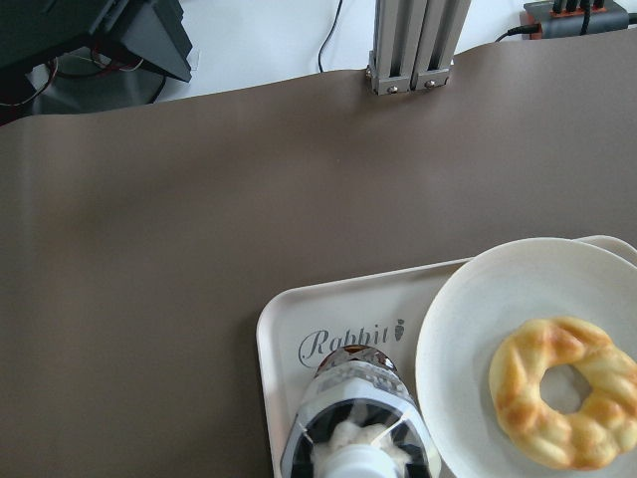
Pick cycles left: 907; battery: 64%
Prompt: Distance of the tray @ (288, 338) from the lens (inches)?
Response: 14.6

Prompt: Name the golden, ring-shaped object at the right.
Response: A ring-shaped bread or doughnut.

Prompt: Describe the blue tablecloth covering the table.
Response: The table covering is brown, not blue.

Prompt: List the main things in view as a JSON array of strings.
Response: ["tray", "plate", "ring-shaped bread", "bottle-like object", "metal post", "brown table covering", "black equipment", "cables"]

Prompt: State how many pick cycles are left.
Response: 907 pick cycles

